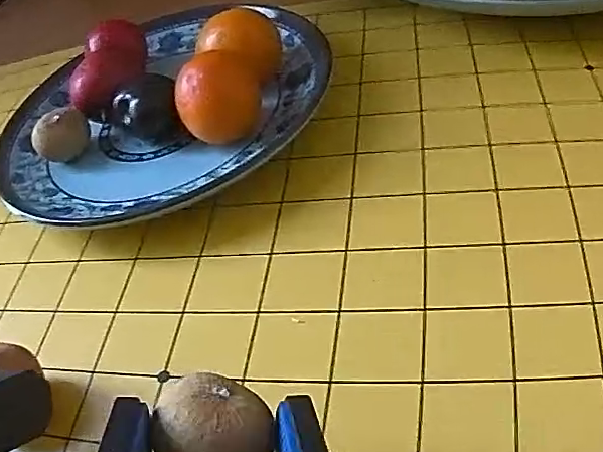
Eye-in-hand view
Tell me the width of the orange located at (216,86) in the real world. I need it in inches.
roughly 1.2 in
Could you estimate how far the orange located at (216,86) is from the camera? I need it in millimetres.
roughly 209 mm
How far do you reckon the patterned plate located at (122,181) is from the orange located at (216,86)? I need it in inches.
roughly 2.1 in
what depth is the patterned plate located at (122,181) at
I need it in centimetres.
roughly 23.3 cm
